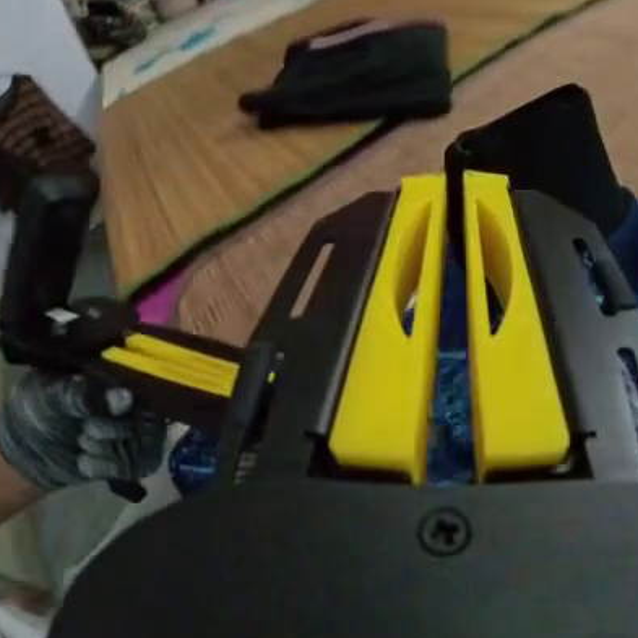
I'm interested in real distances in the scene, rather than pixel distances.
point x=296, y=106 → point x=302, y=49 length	18 cm
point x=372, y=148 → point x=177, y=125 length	48 cm
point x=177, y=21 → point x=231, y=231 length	193 cm
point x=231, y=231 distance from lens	55 cm
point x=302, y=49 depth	72 cm
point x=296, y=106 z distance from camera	63 cm
